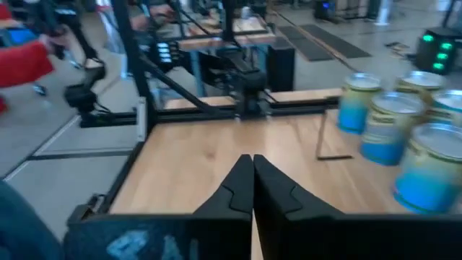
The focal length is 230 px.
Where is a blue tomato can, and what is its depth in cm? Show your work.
Location: (363, 84)
Opposite edges: (346, 131), (367, 74)
Size in pixels = √((367 - 346)² + (131 - 74)²) = 61 px
Actual size ≈ 11.4 cm
Depth = focal length × actual size / size in pixels = 230 × 11.4 / 61 = 43.0 cm
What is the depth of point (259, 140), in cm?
70.9
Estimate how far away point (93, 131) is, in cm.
259.4
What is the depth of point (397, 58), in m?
3.363
